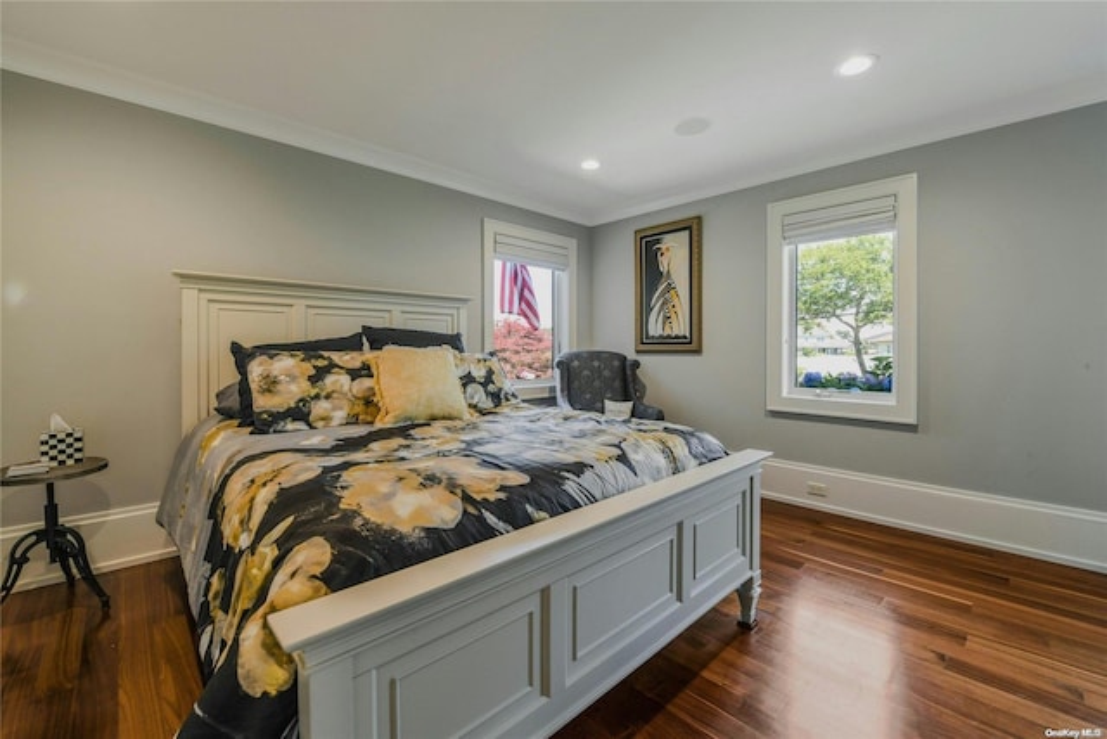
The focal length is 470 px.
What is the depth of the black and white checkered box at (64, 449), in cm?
204.5
